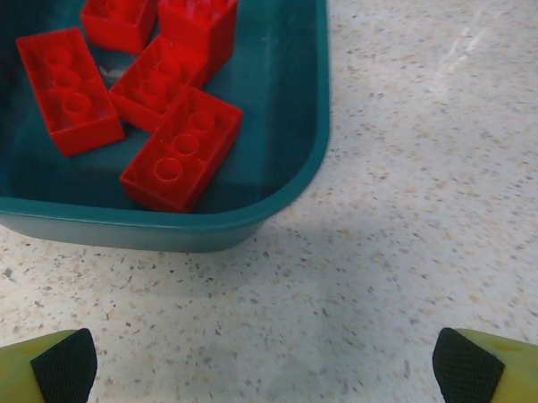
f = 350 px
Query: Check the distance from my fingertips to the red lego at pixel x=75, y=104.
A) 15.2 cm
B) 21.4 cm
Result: A
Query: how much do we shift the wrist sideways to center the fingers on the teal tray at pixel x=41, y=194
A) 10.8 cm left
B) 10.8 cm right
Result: A
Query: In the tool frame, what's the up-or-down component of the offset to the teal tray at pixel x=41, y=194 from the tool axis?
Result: 0.7 cm up
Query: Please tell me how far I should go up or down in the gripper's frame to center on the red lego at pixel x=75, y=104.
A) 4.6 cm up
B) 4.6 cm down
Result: A
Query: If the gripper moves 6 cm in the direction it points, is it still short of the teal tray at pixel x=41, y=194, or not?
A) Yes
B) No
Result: A
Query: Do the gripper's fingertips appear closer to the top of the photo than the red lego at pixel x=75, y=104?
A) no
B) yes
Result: A
